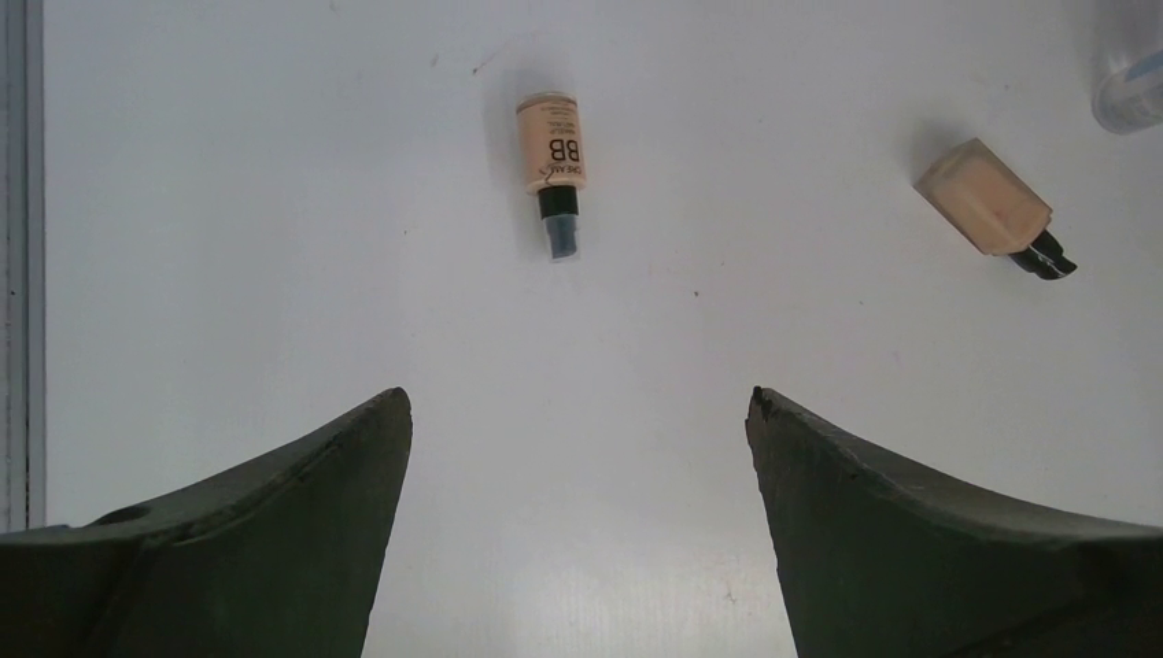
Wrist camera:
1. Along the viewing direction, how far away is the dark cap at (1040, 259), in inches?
14.0 inches
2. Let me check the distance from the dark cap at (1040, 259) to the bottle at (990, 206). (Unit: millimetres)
48 millimetres
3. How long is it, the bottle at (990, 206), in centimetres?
10.4 centimetres
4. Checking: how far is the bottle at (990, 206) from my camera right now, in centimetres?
34.8 centimetres
